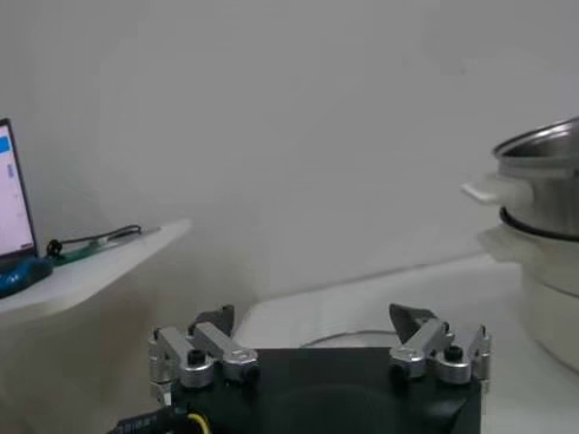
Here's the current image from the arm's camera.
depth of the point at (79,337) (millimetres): 930
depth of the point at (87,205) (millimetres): 840
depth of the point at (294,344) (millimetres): 581
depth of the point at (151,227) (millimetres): 823
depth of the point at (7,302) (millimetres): 414
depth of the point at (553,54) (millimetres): 624
